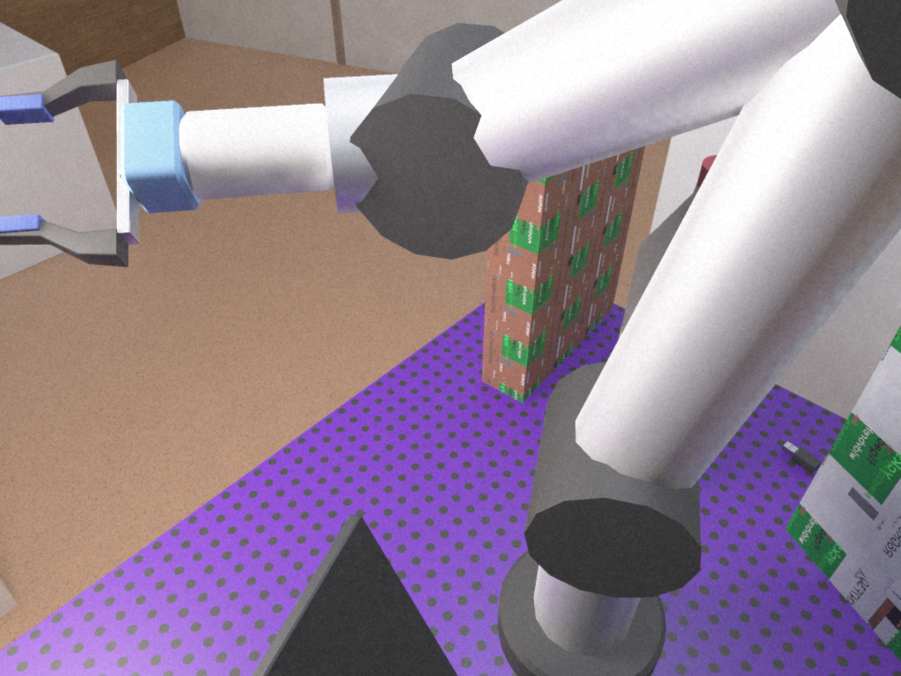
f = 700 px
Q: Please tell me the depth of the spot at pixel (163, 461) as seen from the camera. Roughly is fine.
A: About 1.61 m
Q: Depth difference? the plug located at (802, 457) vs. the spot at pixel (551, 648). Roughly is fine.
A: About 0.16 m
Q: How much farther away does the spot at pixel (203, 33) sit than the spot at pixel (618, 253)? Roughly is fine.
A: About 2.82 m
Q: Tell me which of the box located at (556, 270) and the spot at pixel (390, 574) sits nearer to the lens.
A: The spot at pixel (390, 574)
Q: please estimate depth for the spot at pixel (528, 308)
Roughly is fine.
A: About 0.65 m
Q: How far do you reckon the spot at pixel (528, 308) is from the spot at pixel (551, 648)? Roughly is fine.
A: About 0.29 m
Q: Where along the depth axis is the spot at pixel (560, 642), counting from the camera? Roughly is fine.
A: About 0.51 m
